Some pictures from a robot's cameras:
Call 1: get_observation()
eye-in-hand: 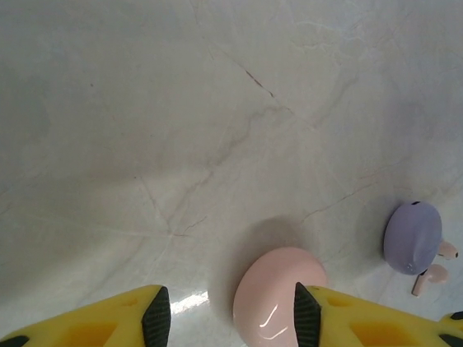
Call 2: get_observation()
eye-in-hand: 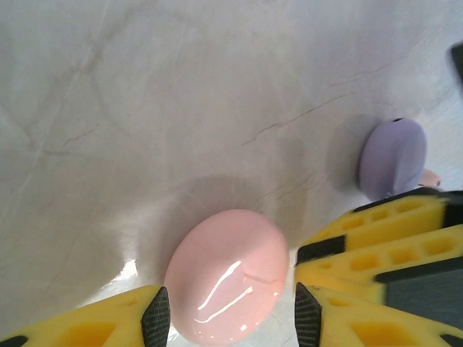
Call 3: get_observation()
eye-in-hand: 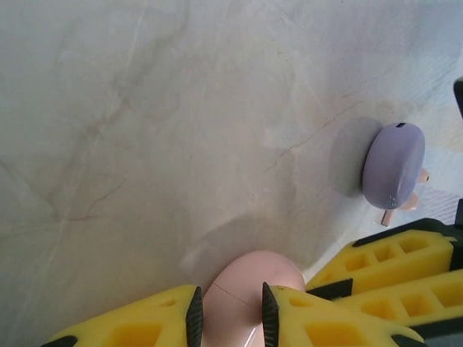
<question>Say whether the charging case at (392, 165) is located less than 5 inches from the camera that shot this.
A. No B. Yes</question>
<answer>A</answer>
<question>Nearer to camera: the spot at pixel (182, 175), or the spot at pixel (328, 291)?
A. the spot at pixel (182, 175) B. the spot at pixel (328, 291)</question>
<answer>A</answer>
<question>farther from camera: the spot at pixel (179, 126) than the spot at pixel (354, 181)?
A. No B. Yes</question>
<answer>A</answer>
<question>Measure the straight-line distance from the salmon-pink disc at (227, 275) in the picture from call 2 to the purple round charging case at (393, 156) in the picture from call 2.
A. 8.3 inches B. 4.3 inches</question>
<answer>B</answer>
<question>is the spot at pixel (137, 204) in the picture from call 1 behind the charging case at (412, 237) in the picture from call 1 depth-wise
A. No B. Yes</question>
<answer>A</answer>
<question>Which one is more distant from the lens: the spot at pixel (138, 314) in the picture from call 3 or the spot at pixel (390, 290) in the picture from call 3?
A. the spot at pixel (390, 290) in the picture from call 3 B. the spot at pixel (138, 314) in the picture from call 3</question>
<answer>A</answer>
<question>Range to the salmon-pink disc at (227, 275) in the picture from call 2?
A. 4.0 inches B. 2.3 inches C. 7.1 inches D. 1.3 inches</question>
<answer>A</answer>
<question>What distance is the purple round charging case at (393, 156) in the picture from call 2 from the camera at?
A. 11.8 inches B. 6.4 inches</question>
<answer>B</answer>
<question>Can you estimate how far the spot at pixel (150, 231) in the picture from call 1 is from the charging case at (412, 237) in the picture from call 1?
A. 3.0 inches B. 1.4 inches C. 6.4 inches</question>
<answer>C</answer>
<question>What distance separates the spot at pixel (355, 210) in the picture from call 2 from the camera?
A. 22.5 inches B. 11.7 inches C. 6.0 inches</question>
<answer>C</answer>
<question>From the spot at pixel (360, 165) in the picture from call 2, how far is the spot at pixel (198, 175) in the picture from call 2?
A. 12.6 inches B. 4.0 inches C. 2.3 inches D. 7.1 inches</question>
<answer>B</answer>
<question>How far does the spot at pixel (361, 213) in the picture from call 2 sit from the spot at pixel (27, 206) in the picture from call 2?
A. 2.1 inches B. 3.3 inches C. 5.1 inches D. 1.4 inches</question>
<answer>C</answer>
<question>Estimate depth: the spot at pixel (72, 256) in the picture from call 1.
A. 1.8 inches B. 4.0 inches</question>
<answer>B</answer>
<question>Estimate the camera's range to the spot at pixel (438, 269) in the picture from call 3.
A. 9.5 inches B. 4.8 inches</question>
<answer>B</answer>
